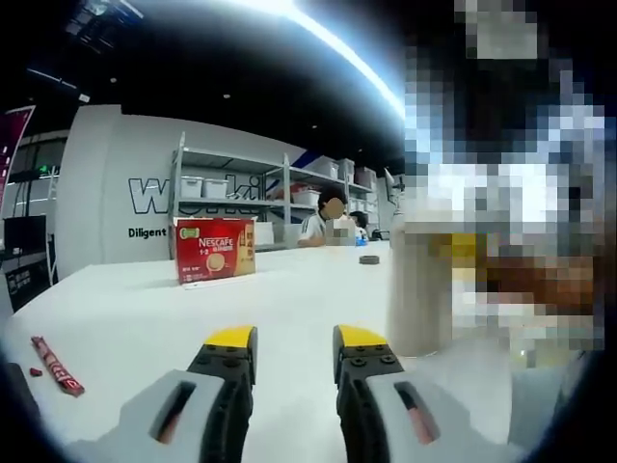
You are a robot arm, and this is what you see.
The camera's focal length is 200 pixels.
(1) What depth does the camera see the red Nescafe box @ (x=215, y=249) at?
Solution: 53.7 cm
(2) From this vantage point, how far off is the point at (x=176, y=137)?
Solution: 223.7 cm
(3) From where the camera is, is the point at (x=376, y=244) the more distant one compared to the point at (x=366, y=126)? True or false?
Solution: False
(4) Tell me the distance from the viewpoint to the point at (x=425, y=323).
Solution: 15.2 cm
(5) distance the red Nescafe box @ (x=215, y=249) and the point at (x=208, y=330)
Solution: 32.7 cm
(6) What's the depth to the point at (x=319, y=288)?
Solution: 45.8 cm
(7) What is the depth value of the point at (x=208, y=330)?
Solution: 24.3 cm
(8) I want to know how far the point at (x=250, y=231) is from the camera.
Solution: 61.9 cm
